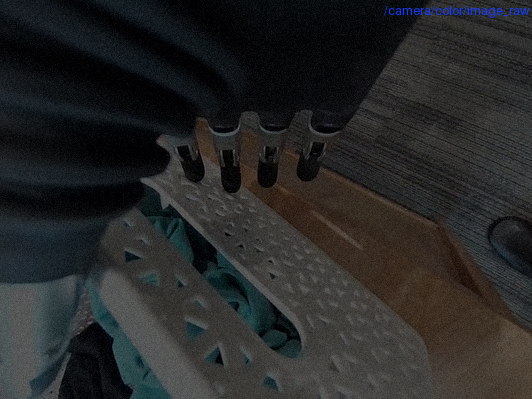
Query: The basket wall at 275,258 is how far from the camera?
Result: About 15.8 centimetres.
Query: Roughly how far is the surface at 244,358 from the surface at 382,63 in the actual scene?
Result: About 9.6 centimetres.
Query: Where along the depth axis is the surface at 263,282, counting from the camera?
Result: About 13.9 centimetres.
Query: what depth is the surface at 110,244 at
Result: About 9.1 centimetres.
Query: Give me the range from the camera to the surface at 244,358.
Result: About 8.1 centimetres.
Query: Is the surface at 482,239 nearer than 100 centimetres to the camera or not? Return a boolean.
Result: True
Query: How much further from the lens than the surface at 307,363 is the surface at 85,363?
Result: About 15.9 centimetres.
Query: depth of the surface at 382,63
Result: About 6.7 centimetres.
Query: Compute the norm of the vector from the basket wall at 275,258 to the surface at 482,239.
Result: About 53.8 centimetres.
